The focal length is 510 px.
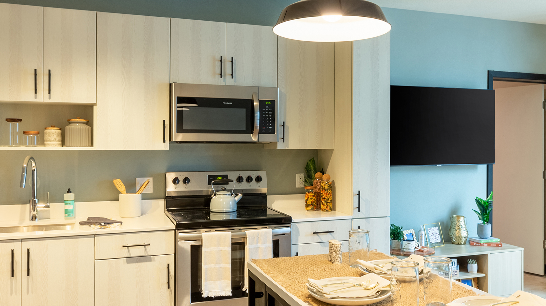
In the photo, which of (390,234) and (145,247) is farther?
(390,234)

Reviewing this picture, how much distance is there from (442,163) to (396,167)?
0.39m

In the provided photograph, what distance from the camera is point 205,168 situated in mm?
3859

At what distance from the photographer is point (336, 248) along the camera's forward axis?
87.8 inches

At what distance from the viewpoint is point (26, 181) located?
11.3 ft

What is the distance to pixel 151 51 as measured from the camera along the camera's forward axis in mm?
3437

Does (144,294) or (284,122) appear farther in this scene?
(284,122)

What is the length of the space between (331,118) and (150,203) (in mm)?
1483

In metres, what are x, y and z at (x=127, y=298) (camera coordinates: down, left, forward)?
(0.89, 0.89, 3.16)

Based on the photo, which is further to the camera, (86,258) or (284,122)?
(284,122)

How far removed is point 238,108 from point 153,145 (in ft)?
2.09

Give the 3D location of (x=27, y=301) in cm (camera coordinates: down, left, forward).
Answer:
(85, 141, 299)

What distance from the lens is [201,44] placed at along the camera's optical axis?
354 cm

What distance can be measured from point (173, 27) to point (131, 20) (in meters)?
0.28

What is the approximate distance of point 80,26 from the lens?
329 cm

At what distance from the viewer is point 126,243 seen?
3.15 meters

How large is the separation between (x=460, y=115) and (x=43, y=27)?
3.33 metres

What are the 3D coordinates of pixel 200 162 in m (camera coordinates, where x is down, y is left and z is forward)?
(0.07, 0.54, 3.84)

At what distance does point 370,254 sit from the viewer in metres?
2.42

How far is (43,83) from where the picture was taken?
3.23 m

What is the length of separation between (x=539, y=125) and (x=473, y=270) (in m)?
1.94
